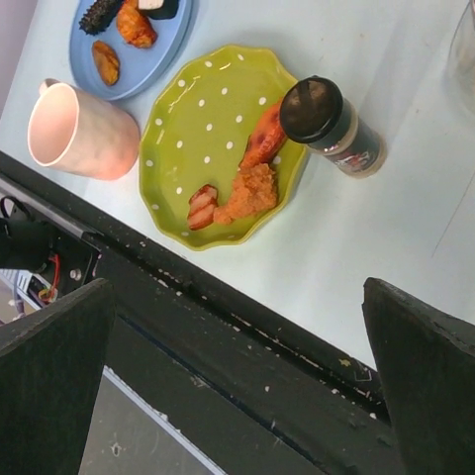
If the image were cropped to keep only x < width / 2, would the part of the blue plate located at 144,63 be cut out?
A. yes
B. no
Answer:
B. no
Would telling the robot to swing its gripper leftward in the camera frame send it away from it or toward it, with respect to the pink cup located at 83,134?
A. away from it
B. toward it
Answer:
B. toward it
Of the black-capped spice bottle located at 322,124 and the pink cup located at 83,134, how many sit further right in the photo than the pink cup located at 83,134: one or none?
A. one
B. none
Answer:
A. one
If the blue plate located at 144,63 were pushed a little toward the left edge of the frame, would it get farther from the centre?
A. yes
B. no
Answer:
A. yes
